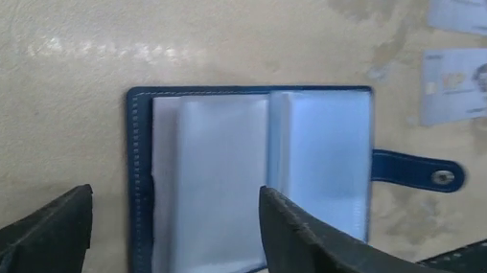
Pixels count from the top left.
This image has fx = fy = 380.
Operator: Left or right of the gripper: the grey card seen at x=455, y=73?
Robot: right
